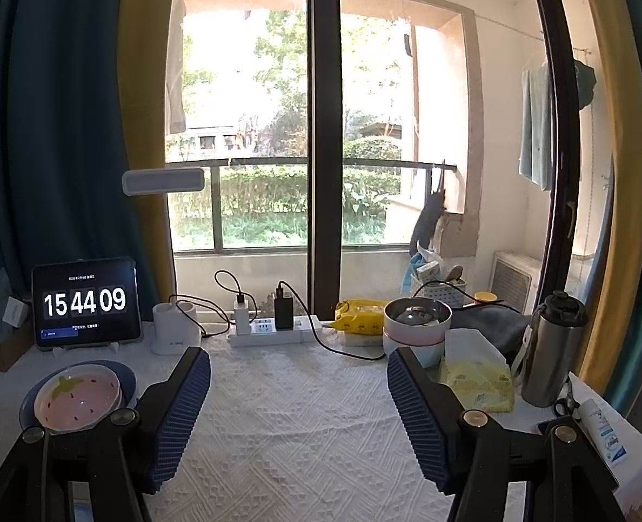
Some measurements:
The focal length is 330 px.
Q1. Depth to the white textured tablecloth located at (303,450), please. Answer in a sentence.
A1. The camera is separated from the white textured tablecloth located at (303,450) by 376mm.

Q2. Need depth of point (373,258) from the camera. Answer in a sentence.
A2. Seen from the camera, point (373,258) lies at a depth of 2242mm.

Q3. I'm checking: point (81,199) further than 350mm from the camera? True or false?
A3. true

Q4. how far between the white textured tablecloth located at (303,450) and point (547,277)
Answer in a sentence.
A4. Taking depth into account, the white textured tablecloth located at (303,450) and point (547,277) are 1009mm apart.

Q5. Estimate depth: point (139,203). Answer in a sentence.
A5. As far as I can tell, point (139,203) is 571mm from the camera.

Q6. depth of point (66,312)
Answer in a sentence.
A6. Point (66,312) sits 523mm from the camera.

Q7. distance from camera to point (259,78)? Answer in a sentence.
A7. The distance between the lens and point (259,78) is 1315mm.

Q8. What distance separates point (412,12) from point (373,258)? Answer in a sentence.
A8. The distance separating point (412,12) and point (373,258) is roughly 1863mm.

